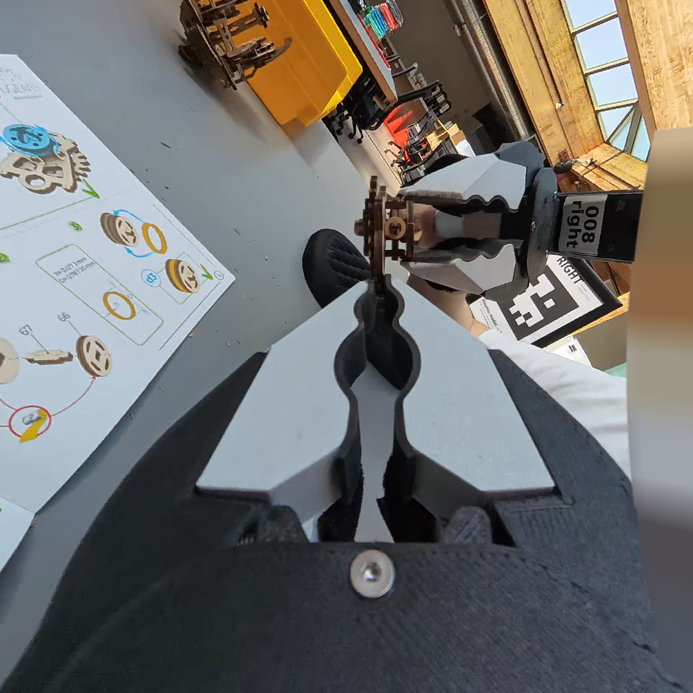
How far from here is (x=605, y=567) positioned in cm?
5.4

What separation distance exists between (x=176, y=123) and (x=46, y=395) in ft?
0.72

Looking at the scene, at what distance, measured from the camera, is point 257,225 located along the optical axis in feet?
0.97

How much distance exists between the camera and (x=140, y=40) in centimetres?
27.3

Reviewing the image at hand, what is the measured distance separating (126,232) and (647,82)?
504.7 cm

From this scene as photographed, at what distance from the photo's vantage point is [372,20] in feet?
14.93

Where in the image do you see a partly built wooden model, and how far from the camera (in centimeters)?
(228,29), 29.6 centimeters

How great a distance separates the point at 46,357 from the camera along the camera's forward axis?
140mm

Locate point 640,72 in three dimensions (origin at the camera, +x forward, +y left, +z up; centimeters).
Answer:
(316.6, -294.0, 273.5)

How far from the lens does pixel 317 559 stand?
0.06m

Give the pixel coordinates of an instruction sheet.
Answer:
(35, 254)

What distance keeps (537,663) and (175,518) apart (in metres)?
0.06

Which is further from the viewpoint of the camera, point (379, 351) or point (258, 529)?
point (379, 351)

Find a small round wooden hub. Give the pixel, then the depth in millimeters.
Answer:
(396,228), 148 millimeters

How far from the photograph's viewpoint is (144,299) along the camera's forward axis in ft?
0.61

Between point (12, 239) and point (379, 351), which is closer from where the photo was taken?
point (12, 239)

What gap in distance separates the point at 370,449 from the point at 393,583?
0.792 feet

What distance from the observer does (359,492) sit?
0.829 ft

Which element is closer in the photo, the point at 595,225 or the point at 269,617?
the point at 269,617

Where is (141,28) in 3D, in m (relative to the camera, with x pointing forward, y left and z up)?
(0.281, 0.154, 0.245)
